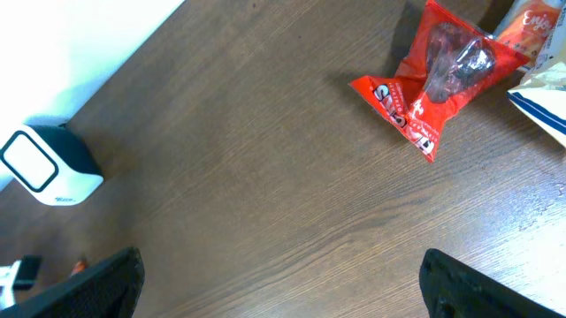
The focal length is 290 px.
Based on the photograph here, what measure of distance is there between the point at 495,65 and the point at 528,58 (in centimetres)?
2.9

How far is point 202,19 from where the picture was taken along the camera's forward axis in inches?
16.75

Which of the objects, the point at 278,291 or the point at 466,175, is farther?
the point at 278,291

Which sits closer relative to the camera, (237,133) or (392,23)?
(392,23)

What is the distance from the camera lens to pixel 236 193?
0.40 m

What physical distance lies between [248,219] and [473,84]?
0.31m

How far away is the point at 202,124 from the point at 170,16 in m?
0.18

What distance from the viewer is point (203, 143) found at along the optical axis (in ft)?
1.39

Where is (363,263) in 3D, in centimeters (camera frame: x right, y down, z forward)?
(10.1, 12.8, 34.6)

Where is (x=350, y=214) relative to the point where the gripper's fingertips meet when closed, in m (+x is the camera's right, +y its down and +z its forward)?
(0.086, 0.034, 0.257)

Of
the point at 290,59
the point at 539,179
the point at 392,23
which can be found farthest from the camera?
the point at 290,59

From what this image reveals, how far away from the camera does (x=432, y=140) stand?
11.27 inches

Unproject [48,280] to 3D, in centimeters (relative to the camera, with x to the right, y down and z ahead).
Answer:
(-43.9, 23.2, 53.7)

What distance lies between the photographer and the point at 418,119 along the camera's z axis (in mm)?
279

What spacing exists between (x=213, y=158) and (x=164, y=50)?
0.19 m

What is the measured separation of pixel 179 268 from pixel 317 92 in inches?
12.98

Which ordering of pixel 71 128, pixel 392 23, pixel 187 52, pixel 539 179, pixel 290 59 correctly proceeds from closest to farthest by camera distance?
pixel 539 179 < pixel 392 23 < pixel 290 59 < pixel 187 52 < pixel 71 128

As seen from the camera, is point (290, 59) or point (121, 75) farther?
point (121, 75)

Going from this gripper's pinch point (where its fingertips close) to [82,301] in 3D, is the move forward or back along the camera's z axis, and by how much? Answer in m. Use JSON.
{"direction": "back", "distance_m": 0.028}

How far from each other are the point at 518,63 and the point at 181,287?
19.84 inches

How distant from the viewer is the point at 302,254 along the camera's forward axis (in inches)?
14.64

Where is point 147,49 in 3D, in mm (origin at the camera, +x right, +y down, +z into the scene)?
(-215, -175, 460)

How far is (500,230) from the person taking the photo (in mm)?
300

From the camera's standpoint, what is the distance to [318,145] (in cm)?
36.6

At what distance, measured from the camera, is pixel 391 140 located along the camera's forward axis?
0.34 metres

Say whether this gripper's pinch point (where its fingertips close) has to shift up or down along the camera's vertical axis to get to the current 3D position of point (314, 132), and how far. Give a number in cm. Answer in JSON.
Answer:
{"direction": "up", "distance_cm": 6.7}

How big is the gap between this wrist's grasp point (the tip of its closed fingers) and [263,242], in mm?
307
